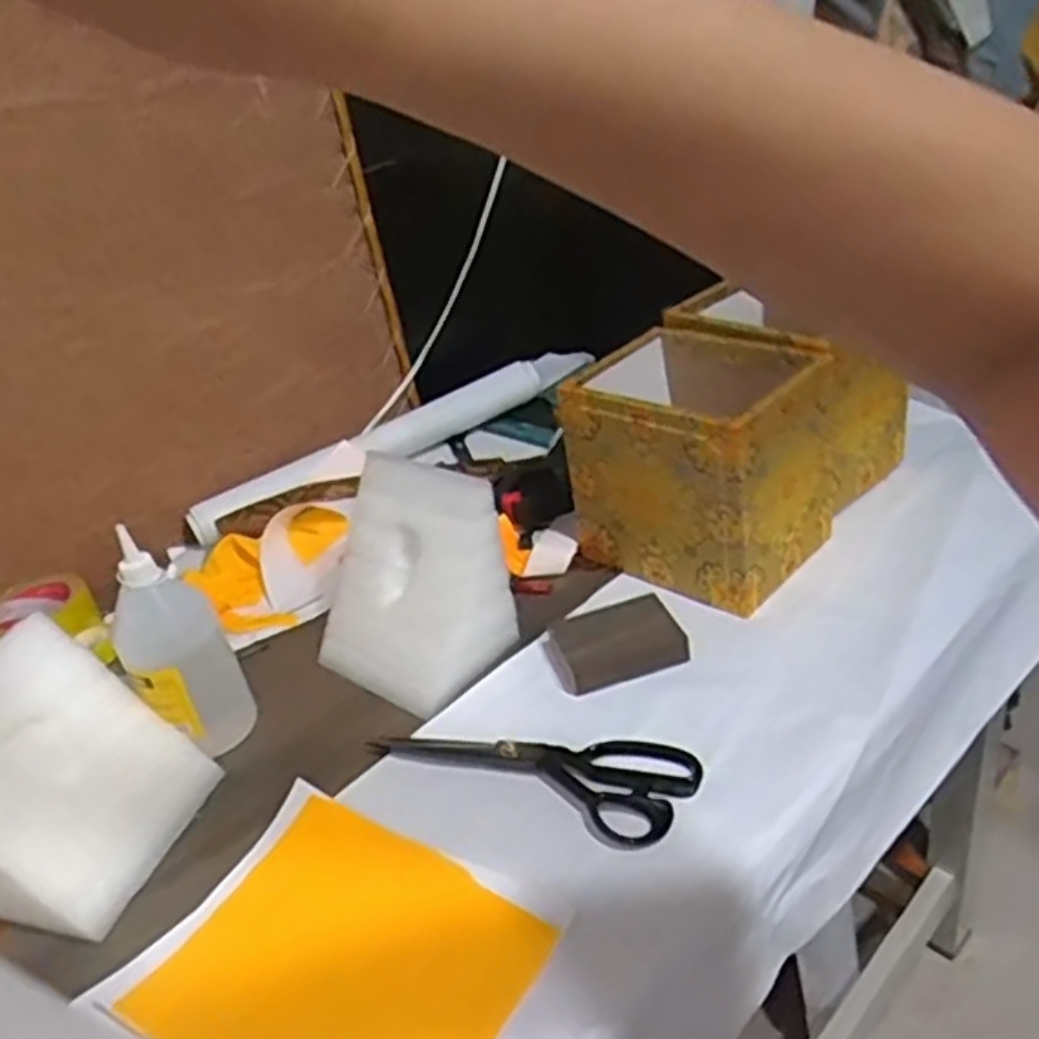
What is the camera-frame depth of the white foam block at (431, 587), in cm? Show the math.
Edges: (462, 473), (404, 711)
Physical size across the line of sight ~ 20.4 cm
Size in the image = sqrt((462 - 404)**2 + (711 - 473)**2) = 245 px
Focal length ~ 920 px
Distance = focal length * physical size / size in the image = 920 * 20.4 / 245 = 76.6 cm
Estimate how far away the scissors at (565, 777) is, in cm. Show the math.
Edges: (378, 756), (699, 760)
Physical size across the line of sight ~ 23.5 cm
Size in the image = sqrt((699 - 378)**2 + (760 - 756)**2) = 321 px
Distance = focal length * physical size / size in the image = 920 * 23.5 / 321 = 67.4 cm
